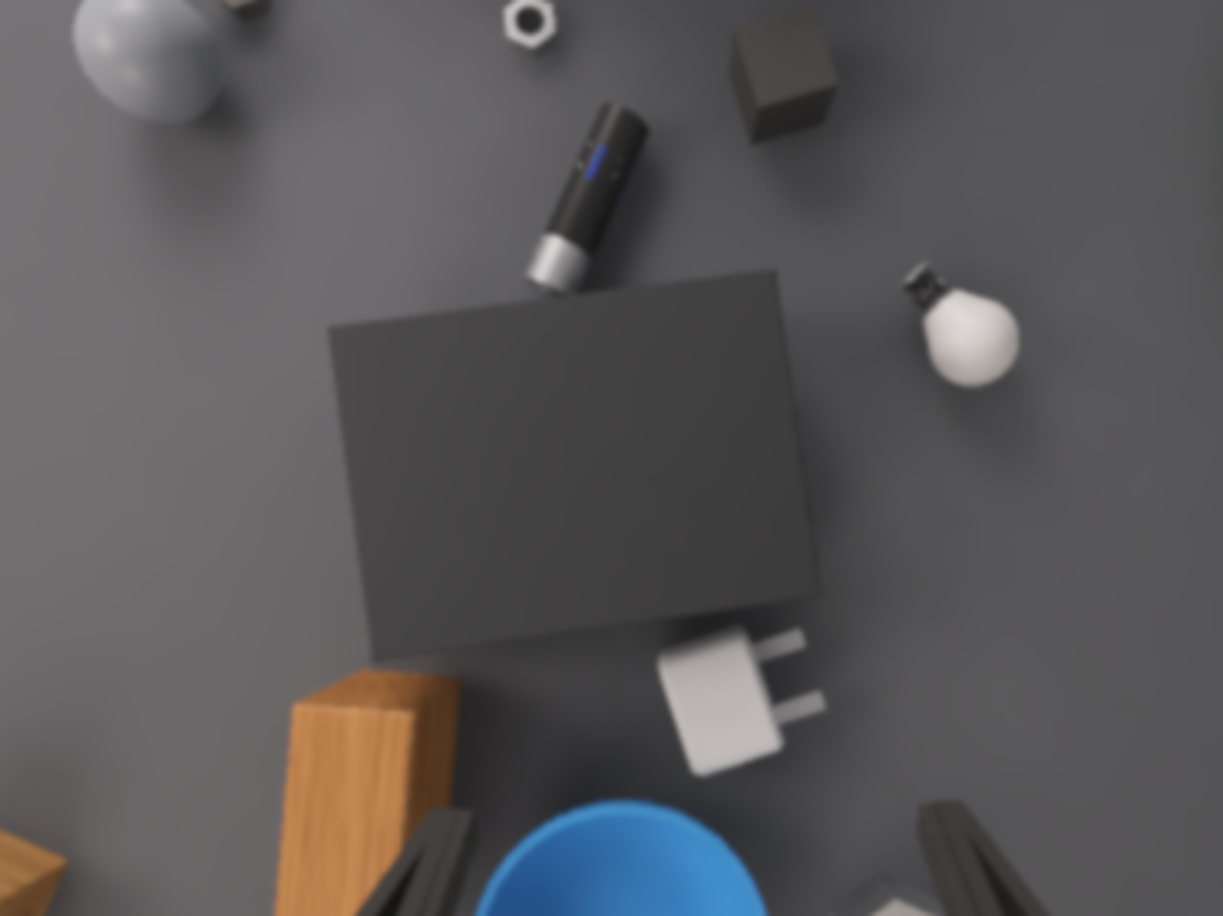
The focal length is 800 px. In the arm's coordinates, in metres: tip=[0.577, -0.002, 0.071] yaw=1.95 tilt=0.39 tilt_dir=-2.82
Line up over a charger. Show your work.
Charger: pixel (728, 696)
Where the gripper would land: (684, 639)
Offset right in the picture ≈ 0.014 m
Offset up in the picture ≈ -0.014 m
Picture right, in the arm's axes = (cos(yaw), sin(yaw)) = (cos(1.95), sin(1.95)) = (-0.370, 0.929)
Picture up, in the arm's axes = (-sin(yaw), cos(yaw)) = (-0.929, -0.370)
Move = offset right × picture right + offset up × picture up = 0.014 × (-0.370, 0.929) + (-0.014) × (-0.929, -0.370) = (0.008, 0.018) m
New position = tip + move = (0.577, -0.002) + (0.008, 0.018) = (0.585, 0.016) m
Length of the move = √(0.008² + 0.018²) = 0.01970 m
Lined up before the move (within 0.02 m)? 0.01970 < 0.02, so yes
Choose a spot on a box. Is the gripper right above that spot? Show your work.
Box: pixel (573, 464)
Where the gripper would land: (684, 639)
Offset right in the picture ≈ -0.032 m
Offset up in the picture ≈ 0.059 m
Picture right, in the arm's axes = (cos(yaw), sin(yaw)) = (cos(1.95), sin(1.95)) = (-0.370, 0.929)
Picture up, in the arm's axes = (-sin(yaw), cos(yaw)) = (-0.929, -0.370)
Move = offset right × picture right + offset up × picture up = -0.032 × (-0.370, 0.929) + 0.059 × (-0.929, -0.370) = (-0.043, -0.052) m
New position = tip + move = (0.577, -0.002) + (-0.043, -0.052) = (0.534, -0.054) m
Length of the move = √((-0.043)² + (-0.052)²) = 0.067 m
Lined up (within 0.02 m)? 0.067 ≥ 0.02, so no
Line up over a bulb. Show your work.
Bulb: pixel (963, 329)
Where the gripper would land: (684, 639)
Offset right in the picture ≈ 0.091 m
Offset up in the picture ≈ 0.104 m
Picture right, in the arm's axes = (cos(yaw), sin(yaw)) = (cos(1.95), sin(1.95)) = (-0.370, 0.929)
Picture up, in the arm's axes = (-sin(yaw), cos(yaw)) = (-0.929, -0.370)
Move = offset right × picture right + offset up × picture up = 0.091 × (-0.370, 0.929) + 0.104 × (-0.929, -0.370) = (-0.130, 0.046) m
New position = tip + move = (0.577, -0.002) + (-0.130, 0.046) = (0.447, 0.044) m
Length of the move = √((-0.130)² + 0.046²) = 0.138 m
Lined up before the move (within 0.02 m)? 0.138 ≥ 0.02, so no
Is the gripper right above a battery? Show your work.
Battery: pixel (586, 203)
Where the gripper would land: (684, 639)
Offset right in the picture ≈ -0.031 m
Offset up in the picture ≈ 0.148 m
Picture right, in the arm's axes = (cos(yaw), sin(yaw)) = (cos(1.95), sin(1.95)) = (-0.370, 0.929)
Picture up, in the arm's axes = (-sin(yaw), cos(yaw)) = (-0.929, -0.370)
Move = offset right × picture right + offset up × picture up = -0.031 × (-0.370, 0.929) + 0.148 × (-0.929, -0.370) = (-0.126, -0.084) m
New position = tip + move = (0.577, -0.002) + (-0.126, -0.084) = (0.451, -0.086) m
Length of the move = √((-0.126)² + (-0.084)²) = 0.151 m
Lined up (within 0.02 m)? 0.151 ≥ 0.02, so no
